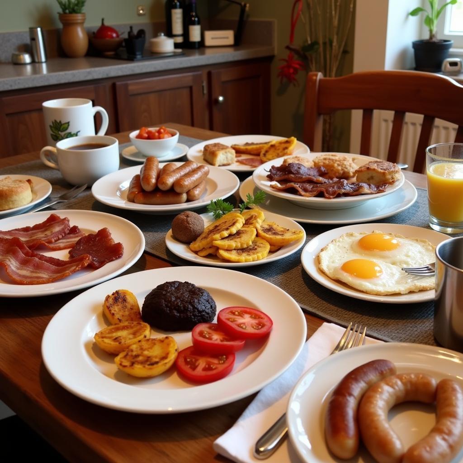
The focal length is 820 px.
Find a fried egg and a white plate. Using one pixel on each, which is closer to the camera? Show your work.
Fried egg: at (377, 262), depth ≈ 103.4 cm
White plate: at (171, 387), depth ≈ 82.5 cm
Comparison: 82.5 < 103.4
Answer: white plate
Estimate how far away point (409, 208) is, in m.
1.271
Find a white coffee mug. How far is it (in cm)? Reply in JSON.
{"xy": [82, 158], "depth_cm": 138.6}
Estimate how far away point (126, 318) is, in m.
0.918
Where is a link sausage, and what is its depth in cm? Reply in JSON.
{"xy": [349, 405], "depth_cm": 73.6}
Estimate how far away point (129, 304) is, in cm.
93.2
